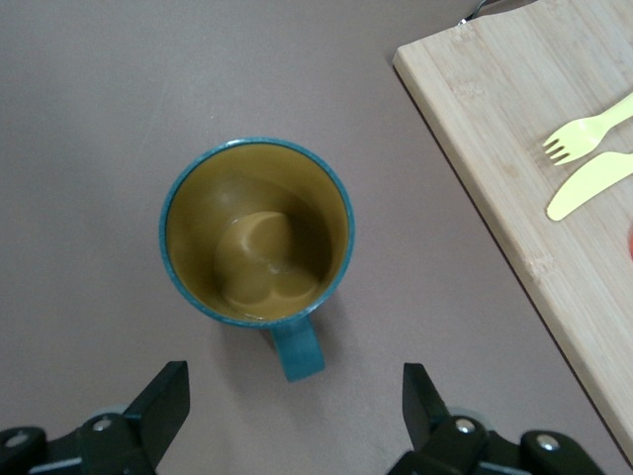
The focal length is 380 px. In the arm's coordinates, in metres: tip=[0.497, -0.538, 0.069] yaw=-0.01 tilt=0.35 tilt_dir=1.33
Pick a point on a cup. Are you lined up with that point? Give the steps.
Cup: pixel (258, 215)
Spot straight below the gripper: (295, 385)
Error right in the image ≈ -0.024 m
Error up in the image ≈ 0.102 m
Image right, in the arm's axes = (cos(yaw), sin(yaw)) = (cos(-0.01), sin(-0.01)) = (1.000, -0.010)
Image up, in the arm's axes = (-sin(yaw), cos(yaw)) = (0.010, 1.000)
Move = error right · image right + error up · image up = -0.024 · (1.000, -0.010) + 0.102 · (0.010, 1.000) = (-0.023, 0.102) m
New position = tip + move = (0.497, -0.538) + (-0.023, 0.102) = (0.474, -0.436) m
Distance to move = √((-0.023)² + 0.102²) = 0.105 m
Lined up (within 0.02 m)? 0.105 ≥ 0.02, so no
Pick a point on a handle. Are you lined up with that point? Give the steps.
Handle: pixel (300, 353)
Spot straight below the gripper: (295, 385)
Error right in the image ≈ 0.002 m
Error up in the image ≈ 0.013 m
Image right, in the arm's axes = (cos(yaw), sin(yaw)) = (cos(-0.01), sin(-0.01)) = (1.000, -0.010)
Image up, in the arm's axes = (-sin(yaw), cos(yaw)) = (0.010, 1.000)
Move = error right · image right + error up · image up = 0.002 · (1.000, -0.010) + 0.013 · (0.010, 1.000) = (0.002, 0.013) m
New position = tip + move = (0.497, -0.538) + (0.002, 0.013) = (0.499, -0.525) m
Distance to move = √(0.002² + 0.013²) = 0.013 m
Lined up (within 0.02 m)? 0.013 < 0.02, so yes
